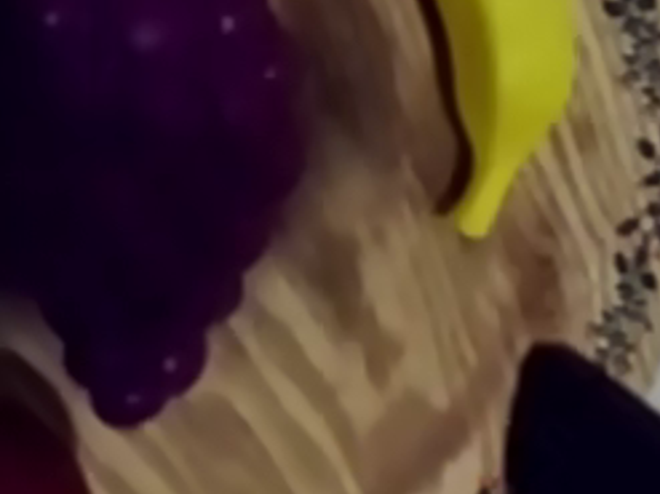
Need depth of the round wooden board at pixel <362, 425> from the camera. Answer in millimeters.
265 mm.

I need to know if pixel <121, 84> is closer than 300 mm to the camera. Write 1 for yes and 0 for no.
1

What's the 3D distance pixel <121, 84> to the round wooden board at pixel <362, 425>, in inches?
4.8 in.

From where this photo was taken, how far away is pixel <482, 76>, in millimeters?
238 mm.

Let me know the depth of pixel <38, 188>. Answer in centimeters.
18.3 cm.

